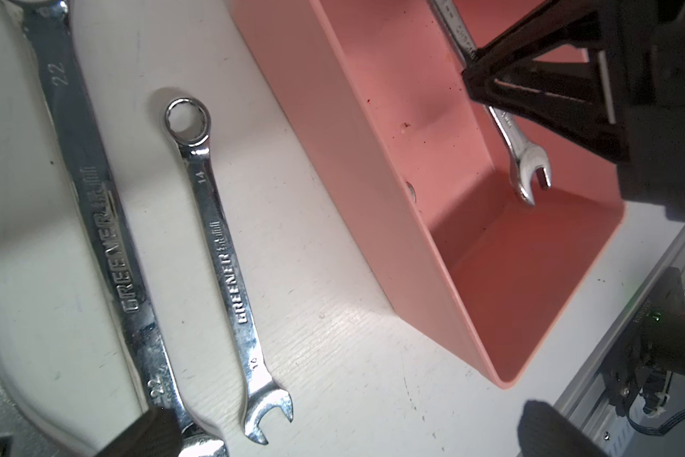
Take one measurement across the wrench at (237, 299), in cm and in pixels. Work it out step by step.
Actual size ~ 16.1 cm
Endpoints: (185, 97), (267, 412)
Size in the image = sqrt((267 - 185)**2 + (412 - 97)**2) = 325 px
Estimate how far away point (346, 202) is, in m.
0.20
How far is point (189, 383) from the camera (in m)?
0.18
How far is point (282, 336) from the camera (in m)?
0.21
